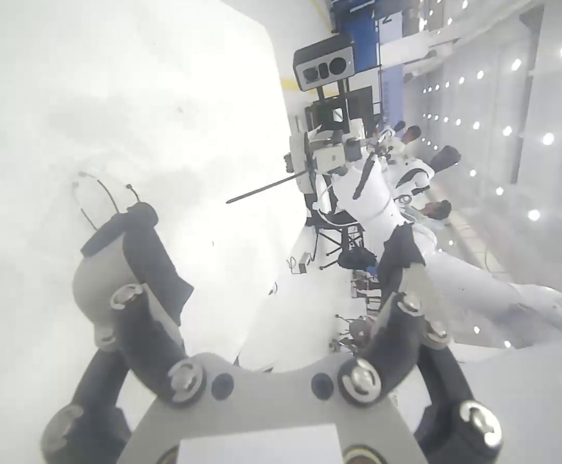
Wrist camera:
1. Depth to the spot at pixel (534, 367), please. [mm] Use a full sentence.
The z-distance from the camera to the spot at pixel (534, 367) is 341 millimetres.
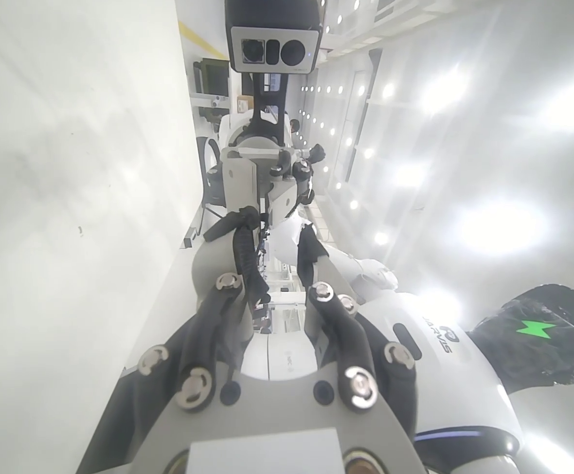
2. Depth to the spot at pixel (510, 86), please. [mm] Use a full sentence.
The z-distance from the camera to the spot at pixel (510, 86) is 3178 millimetres.
